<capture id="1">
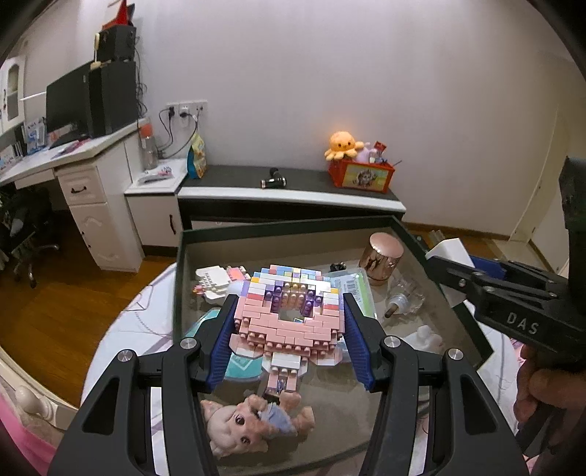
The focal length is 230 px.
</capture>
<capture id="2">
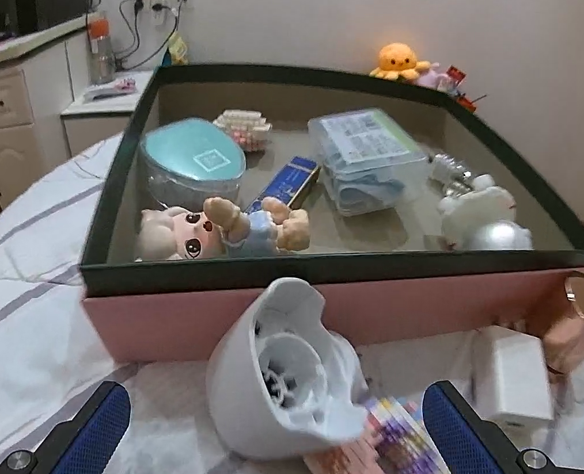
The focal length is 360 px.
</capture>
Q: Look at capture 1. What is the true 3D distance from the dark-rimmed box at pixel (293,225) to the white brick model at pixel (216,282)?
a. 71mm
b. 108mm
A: b
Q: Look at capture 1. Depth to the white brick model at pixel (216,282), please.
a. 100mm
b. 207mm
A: b
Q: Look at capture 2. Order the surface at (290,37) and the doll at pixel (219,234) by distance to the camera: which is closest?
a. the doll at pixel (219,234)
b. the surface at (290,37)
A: a
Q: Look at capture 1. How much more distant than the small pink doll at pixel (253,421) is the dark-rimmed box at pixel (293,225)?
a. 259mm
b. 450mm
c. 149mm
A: c
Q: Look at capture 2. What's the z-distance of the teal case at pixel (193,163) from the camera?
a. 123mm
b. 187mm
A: b
